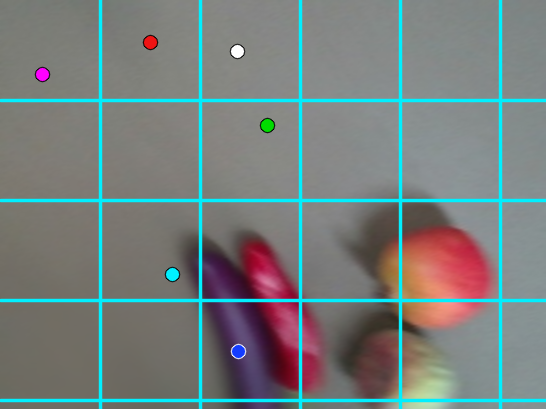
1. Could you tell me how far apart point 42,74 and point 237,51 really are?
About 0.144 m.
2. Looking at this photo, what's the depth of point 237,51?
About 0.411 m.
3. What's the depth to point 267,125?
About 0.430 m.
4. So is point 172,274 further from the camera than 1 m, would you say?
No.
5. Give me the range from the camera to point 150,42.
About 0.405 m.
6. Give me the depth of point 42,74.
About 0.406 m.
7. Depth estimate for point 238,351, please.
About 0.462 m.
